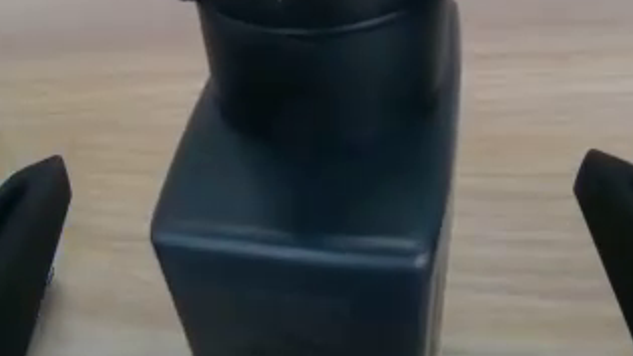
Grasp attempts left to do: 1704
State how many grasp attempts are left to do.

There are 1704 grasp attempts left to do.

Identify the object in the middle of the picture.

It is a dark, square-sided container with a round black neck or cap, like a bottle.

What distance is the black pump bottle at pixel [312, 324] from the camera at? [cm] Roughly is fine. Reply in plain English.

8cm.

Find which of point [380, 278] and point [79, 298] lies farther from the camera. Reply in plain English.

Point [79, 298] is the farther one.

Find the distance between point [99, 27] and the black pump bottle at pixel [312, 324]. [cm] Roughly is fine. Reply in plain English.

Straight line: 30cm.

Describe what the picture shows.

A close view shows a dark, glossy, square-sided container with a round top over a light wood-grain surface, with a black gripper finger at each side.

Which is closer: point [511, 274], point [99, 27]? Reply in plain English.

Point [511, 274], it seems.

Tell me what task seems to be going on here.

The gripper seems to be positioned to grasp something standing between its open fingers.

